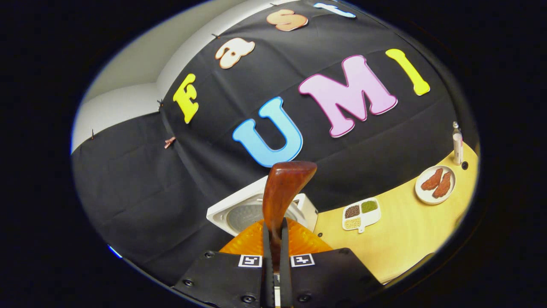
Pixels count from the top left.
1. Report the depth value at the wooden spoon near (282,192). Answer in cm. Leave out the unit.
9.7
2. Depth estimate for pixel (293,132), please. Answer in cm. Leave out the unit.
58.0
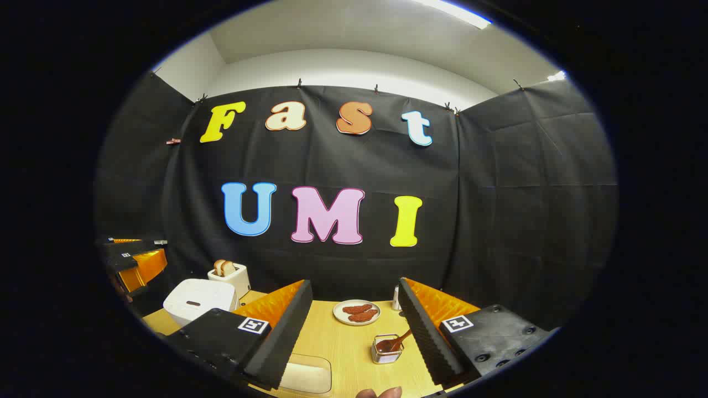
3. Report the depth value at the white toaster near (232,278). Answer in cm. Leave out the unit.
56.0
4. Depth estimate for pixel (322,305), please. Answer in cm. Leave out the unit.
67.5
